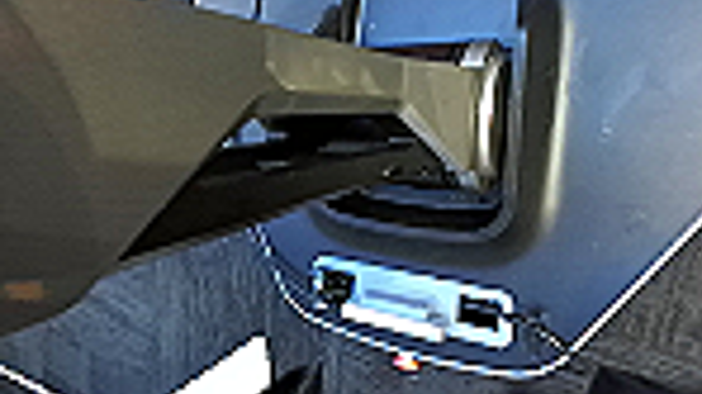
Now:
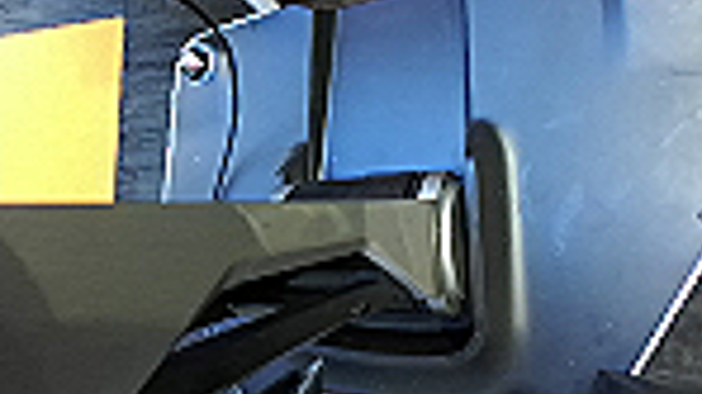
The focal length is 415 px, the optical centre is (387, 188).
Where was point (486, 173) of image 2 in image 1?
[536, 46]
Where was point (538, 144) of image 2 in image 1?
[602, 16]
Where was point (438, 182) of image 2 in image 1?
[485, 49]
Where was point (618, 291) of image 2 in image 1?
[661, 181]
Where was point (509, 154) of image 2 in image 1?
[567, 25]
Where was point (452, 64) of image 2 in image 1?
out of view
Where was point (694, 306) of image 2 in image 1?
out of view
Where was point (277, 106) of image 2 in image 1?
out of view
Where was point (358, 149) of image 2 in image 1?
[396, 16]
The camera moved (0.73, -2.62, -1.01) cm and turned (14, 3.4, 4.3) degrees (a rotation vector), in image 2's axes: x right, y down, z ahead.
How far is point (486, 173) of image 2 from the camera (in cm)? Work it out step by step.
Same point in image 1: (536, 46)
Lens distortion: small
Without the rotation = (536, 46) rotated by (-14, -3.4, -4.3) degrees = (495, 145)
Shift in y = 145 - 173 = -28 px
Pixels from centre = 145 - 188 = -43 px
Depth = (focal length * move down - pixels from centre * move ahead) / shift = (415 * (-2.62) - (-43) * (-1.01)) / (-28) = (-1087.3 - 43.43) / (-28) = -1130.73 / (-28) = 40.4 cm
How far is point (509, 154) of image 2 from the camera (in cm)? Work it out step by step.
Same point in image 1: (567, 25)
Lens distortion: small
Without the rotation = (567, 25) rotated by (-14, -3.4, -4.3) degrees = (520, 125)
Shift in y = 125 - 154 = -29 px
Pixels from centre = 125 - 188 = -63 px
Depth = (focal length * move down - pixels from centre * move ahead) / shift = (415 * (-2.62) - (-63) * (-1.01)) / (-29) = (-1087.3 - 63.63) / (-29) = -1150.93 / (-29) = 39.7 cm
